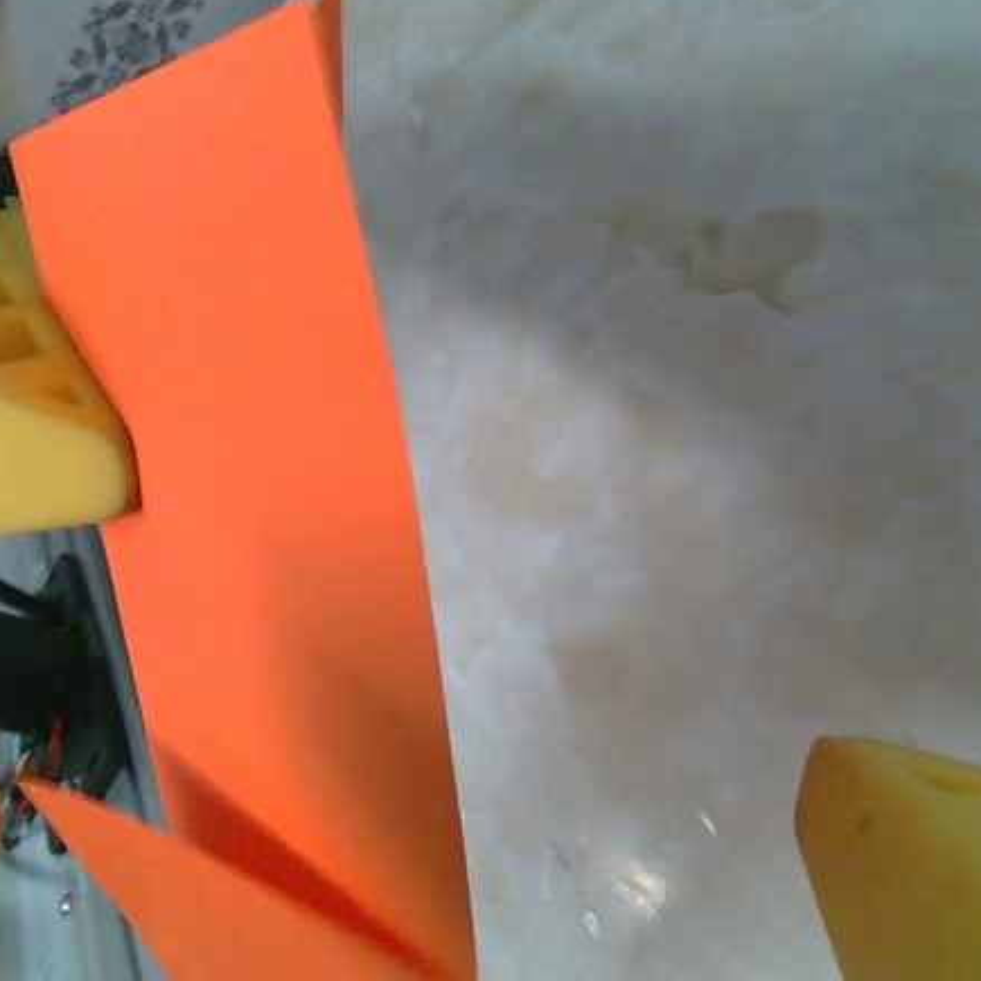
Looking down the gripper's axis, the fingertips are behind the orange paper at pixel (186,201) by 2.8 centimeters.
The horizontal offset in the image from the tool tip to the orange paper at pixel (186,201) is 2.3 centimeters left.
The TCP, moving up or down in the tool frame to center on the orange paper at pixel (186,201), needs to go 5.5 centimeters up.
